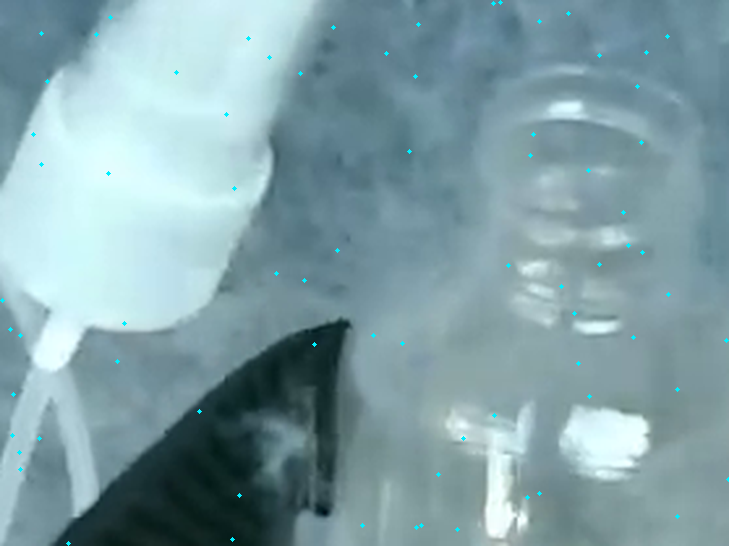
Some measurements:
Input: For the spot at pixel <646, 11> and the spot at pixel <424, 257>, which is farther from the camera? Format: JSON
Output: {"value": "spot at pixel <424, 257>"}
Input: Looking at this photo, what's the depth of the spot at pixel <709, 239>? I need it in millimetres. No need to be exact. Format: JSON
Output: {"value_mm": 116}
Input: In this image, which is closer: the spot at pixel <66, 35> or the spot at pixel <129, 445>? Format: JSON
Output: {"value": "spot at pixel <66, 35>"}
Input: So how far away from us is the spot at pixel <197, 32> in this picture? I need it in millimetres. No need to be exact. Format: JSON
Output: {"value_mm": 102}
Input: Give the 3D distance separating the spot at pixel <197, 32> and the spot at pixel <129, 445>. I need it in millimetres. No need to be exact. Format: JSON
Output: {"value_mm": 72}
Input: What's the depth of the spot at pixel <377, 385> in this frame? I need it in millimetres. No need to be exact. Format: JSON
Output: {"value_mm": 118}
